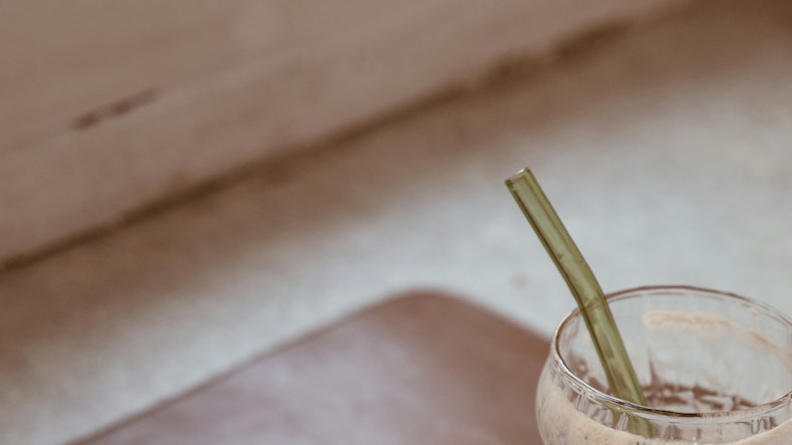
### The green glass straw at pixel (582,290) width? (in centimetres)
0.7 centimetres, roughly.

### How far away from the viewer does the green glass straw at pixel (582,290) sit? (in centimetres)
64.6 centimetres or so.

